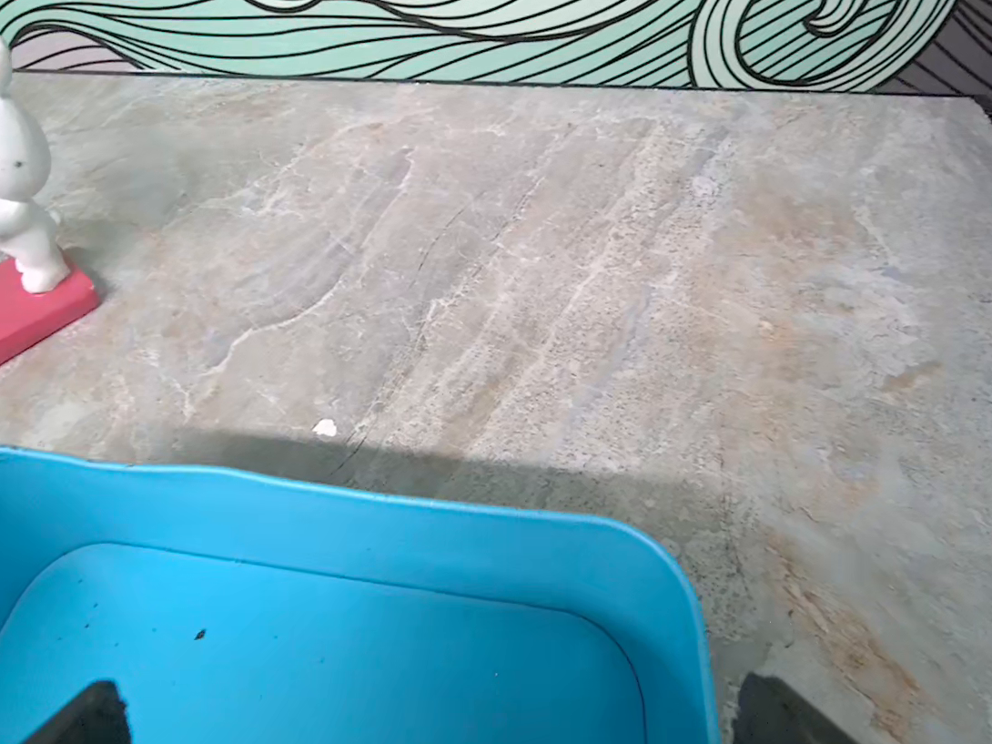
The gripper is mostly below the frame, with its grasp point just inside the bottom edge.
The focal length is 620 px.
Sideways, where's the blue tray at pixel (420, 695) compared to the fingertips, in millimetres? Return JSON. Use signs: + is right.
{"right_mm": -1}
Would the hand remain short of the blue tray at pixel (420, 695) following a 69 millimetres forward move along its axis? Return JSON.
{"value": false}
